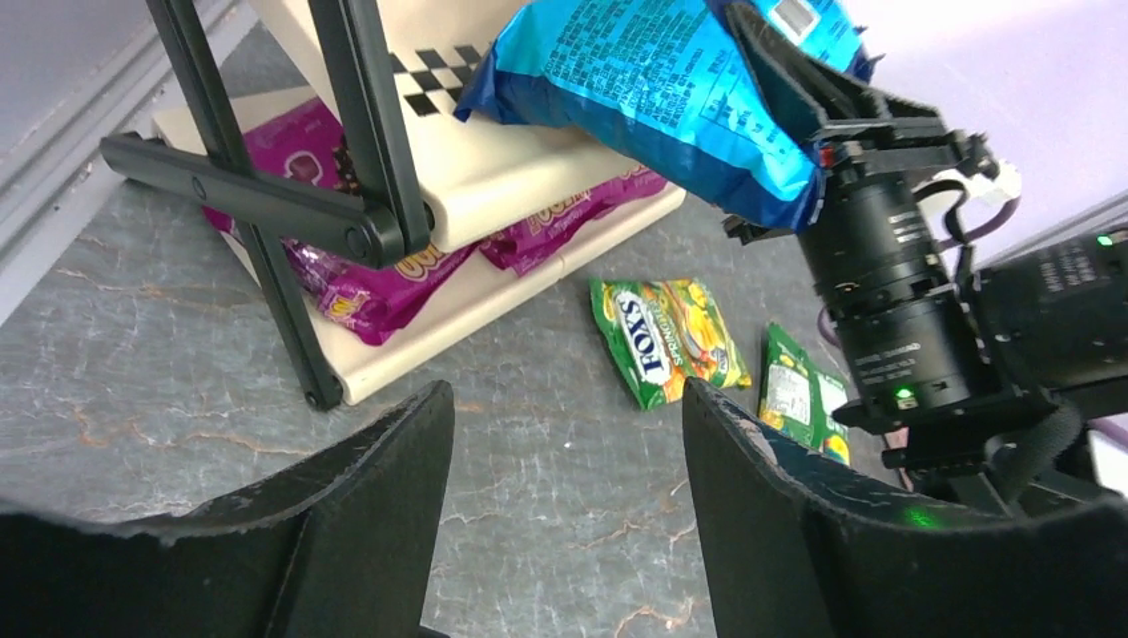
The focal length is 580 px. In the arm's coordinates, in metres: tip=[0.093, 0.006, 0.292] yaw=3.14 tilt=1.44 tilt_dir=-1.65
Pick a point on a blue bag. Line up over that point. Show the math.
Blue bag: at (624, 69)
Going straight down, the gripper lands at: (353, 552)
Offset right in the image ≈ 0.026 m
Offset up in the image ≈ 0.144 m
Image right, in the arm's axes = (cos(yaw), sin(yaw)) = (cos(3.14), sin(3.14)) = (-1.000, 0.002)
Image up, in the arm's axes = (-sin(yaw), cos(yaw)) = (-0.002, -1.000)
Move = offset right · image right + offset up · image up = 0.026 · (-1.000, 0.002) + 0.144 · (-0.002, -1.000) = (-0.026, -0.144) m
New position = tip + move = (0.093, 0.006) + (-0.026, -0.144) = (0.067, -0.138) m
Length of the move = √((-0.026)² + (-0.144)²) = 0.146 m
Already lined up (within 0.02 m)? 0.146 ≥ 0.02, so no
